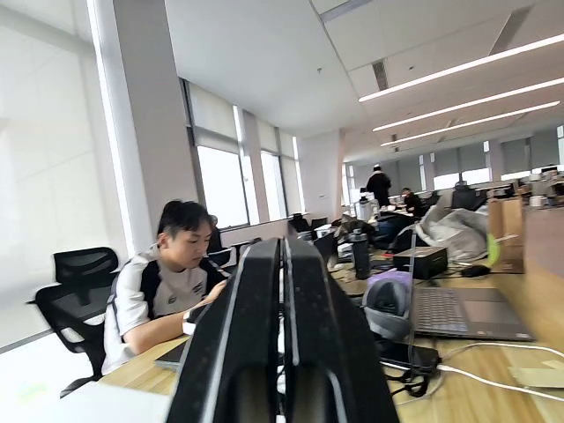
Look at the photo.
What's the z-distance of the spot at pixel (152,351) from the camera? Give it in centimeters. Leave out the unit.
79.4

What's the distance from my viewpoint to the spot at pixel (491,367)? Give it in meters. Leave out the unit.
0.482

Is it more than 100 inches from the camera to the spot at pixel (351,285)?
nope

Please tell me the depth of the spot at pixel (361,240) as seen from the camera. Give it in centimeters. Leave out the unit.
116.2

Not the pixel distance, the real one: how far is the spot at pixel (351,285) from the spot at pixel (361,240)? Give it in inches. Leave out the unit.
8.2

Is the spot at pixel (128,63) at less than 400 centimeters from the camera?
yep

